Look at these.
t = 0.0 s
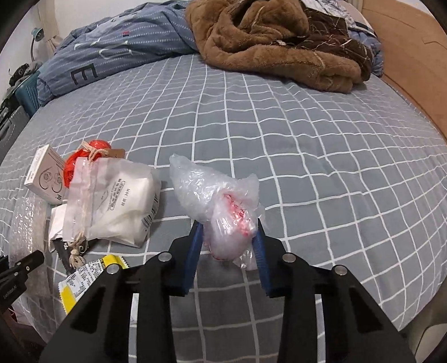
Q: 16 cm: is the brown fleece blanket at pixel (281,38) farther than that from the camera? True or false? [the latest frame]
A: True.
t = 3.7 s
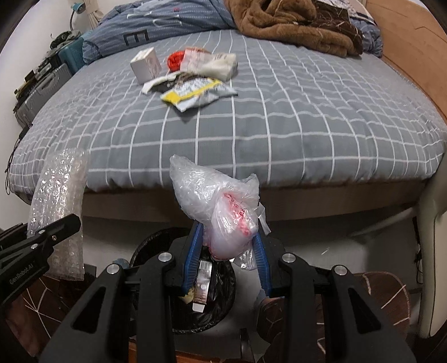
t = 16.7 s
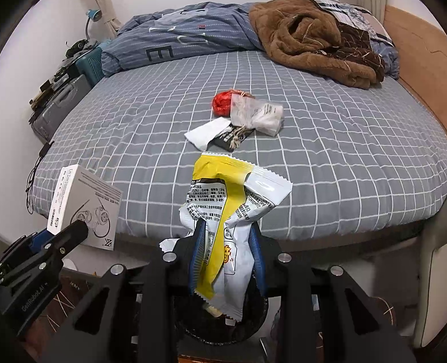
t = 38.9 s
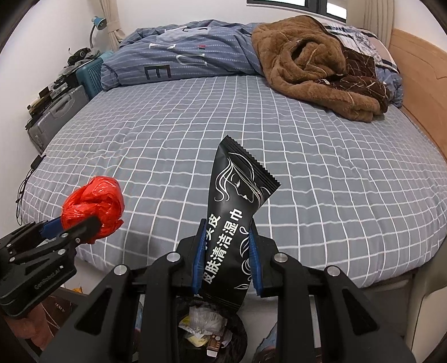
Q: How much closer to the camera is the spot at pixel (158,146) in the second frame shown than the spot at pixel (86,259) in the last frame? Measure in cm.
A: 4.9 cm.
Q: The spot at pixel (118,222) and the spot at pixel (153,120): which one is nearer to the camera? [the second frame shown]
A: The spot at pixel (153,120).
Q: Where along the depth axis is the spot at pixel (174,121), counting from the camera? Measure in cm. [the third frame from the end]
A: Approx. 23.2 cm.
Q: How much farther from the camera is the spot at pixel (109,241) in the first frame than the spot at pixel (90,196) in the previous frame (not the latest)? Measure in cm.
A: 2.4 cm.
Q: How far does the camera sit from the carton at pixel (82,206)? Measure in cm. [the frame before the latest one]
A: Approx. 12.2 cm.
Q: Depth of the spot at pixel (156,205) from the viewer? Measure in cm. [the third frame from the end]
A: Approx. 34.4 cm.
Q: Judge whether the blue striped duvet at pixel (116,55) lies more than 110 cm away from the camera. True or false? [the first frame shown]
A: False.
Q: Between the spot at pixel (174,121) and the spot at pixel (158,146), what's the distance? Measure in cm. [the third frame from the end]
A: Approx. 4.3 cm.
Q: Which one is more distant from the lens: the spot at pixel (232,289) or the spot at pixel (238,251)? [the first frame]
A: The spot at pixel (232,289).
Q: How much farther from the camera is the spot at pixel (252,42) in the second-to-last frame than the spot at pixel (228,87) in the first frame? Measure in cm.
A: 32.9 cm.
